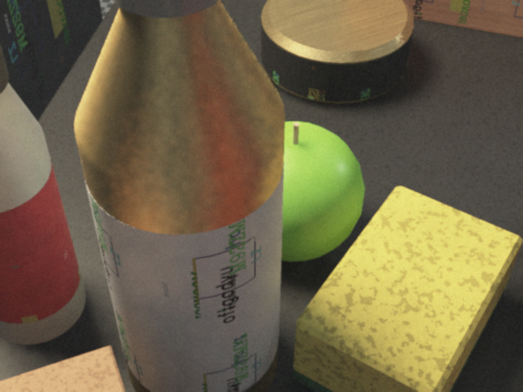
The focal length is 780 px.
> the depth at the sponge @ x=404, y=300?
~293 mm
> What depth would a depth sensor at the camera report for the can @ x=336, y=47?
~412 mm
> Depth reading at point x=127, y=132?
~206 mm
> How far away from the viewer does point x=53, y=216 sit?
~291 mm
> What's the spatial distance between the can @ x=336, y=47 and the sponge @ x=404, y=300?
~167 mm
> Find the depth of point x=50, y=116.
~427 mm
